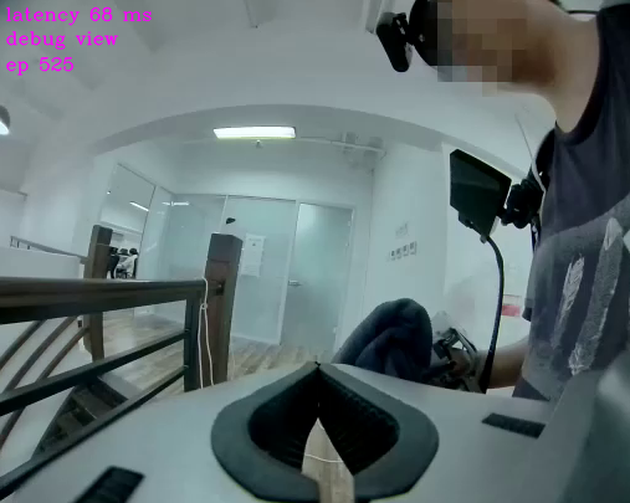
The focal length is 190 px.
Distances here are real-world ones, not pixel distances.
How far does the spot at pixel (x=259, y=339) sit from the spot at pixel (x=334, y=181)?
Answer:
2.67 m.
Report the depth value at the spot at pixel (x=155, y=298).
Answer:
0.48 m.
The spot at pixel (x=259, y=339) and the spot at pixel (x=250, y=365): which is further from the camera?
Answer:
The spot at pixel (x=259, y=339).
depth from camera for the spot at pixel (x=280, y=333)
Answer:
2.52 m.
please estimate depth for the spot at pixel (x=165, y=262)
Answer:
2.78 m.
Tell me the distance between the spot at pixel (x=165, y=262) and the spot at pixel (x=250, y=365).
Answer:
2.40 m.
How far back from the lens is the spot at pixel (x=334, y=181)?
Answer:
2.89 m.
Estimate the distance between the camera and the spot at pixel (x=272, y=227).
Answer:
2.83 m.
